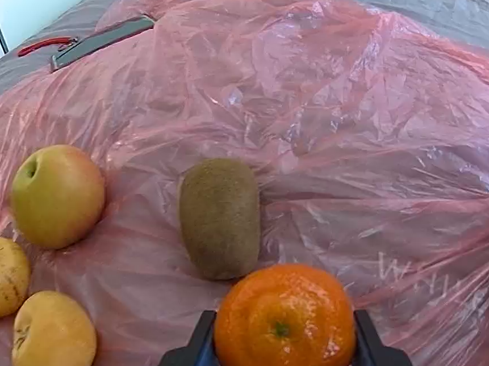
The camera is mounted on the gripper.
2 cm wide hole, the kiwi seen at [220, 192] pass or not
no
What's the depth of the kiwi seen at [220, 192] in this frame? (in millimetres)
approximately 176 mm
